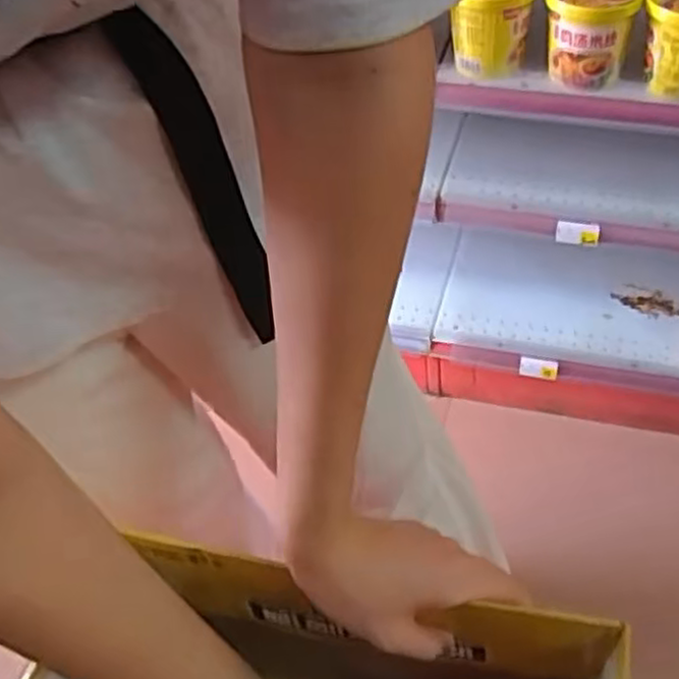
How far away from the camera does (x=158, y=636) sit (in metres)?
0.38

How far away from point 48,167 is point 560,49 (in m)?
0.67

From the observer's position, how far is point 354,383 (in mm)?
354

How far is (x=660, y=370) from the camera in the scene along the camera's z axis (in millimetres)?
1133

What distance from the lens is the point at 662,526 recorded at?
1.12 meters

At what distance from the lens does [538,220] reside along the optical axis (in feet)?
3.47

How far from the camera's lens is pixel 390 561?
0.39m

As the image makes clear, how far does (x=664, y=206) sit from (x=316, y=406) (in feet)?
2.81

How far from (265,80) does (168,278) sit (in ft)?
0.72

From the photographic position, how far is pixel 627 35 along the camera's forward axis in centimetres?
85.7

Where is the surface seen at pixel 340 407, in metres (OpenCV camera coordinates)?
(0.003, 0.032, 0.358)

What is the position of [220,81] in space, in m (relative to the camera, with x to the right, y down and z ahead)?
(-0.064, -0.147, 0.443)

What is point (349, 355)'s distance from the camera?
1.131 feet

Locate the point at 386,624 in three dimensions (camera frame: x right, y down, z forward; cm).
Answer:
(2.7, 14.9, 39.0)

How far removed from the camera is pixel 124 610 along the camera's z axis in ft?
1.21
